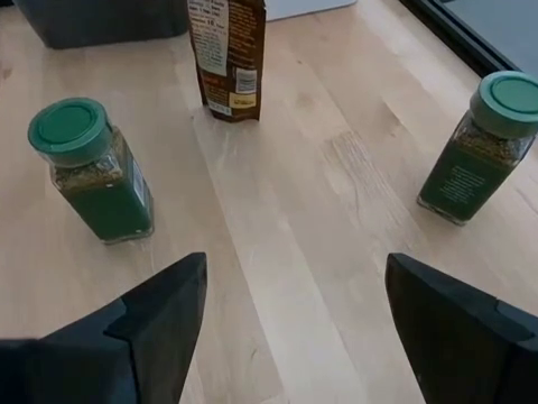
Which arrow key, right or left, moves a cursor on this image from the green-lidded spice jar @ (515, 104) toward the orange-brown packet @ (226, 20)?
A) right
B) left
B
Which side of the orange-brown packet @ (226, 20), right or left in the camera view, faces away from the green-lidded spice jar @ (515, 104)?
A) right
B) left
B
